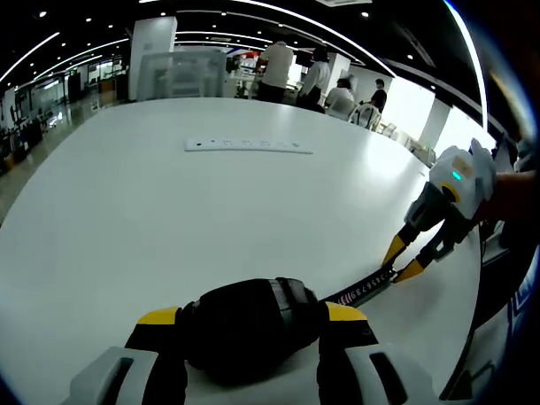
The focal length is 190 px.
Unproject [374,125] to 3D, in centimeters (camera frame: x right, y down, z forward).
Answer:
(195.4, -145.8, 293.2)

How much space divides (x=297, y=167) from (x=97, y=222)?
0.34 metres

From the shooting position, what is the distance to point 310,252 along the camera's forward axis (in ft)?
0.68

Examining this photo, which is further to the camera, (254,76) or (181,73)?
(254,76)

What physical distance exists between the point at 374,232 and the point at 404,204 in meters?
0.21

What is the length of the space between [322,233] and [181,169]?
0.23 m

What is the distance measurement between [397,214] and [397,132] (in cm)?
512.0

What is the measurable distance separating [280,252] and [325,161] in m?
0.29

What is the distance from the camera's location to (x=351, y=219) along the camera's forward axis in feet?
0.90

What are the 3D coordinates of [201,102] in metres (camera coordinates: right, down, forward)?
(-0.253, -0.387, 0.614)

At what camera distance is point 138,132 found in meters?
0.35

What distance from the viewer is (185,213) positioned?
207mm

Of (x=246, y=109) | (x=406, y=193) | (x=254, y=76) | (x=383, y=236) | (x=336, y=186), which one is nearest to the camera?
(x=383, y=236)

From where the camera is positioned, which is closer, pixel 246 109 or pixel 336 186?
pixel 336 186

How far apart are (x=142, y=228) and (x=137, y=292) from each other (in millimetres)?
76

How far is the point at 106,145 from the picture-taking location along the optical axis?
283 millimetres

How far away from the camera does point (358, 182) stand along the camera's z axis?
1.261 feet

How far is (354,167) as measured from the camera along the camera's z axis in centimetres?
43.9

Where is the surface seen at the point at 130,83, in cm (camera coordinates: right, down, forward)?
(-302.9, -276.4, 272.0)

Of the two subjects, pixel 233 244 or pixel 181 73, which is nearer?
pixel 233 244

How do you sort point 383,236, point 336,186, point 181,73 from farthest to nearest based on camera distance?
point 181,73, point 336,186, point 383,236

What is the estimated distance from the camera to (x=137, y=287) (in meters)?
0.13

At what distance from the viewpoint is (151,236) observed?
17.1 centimetres
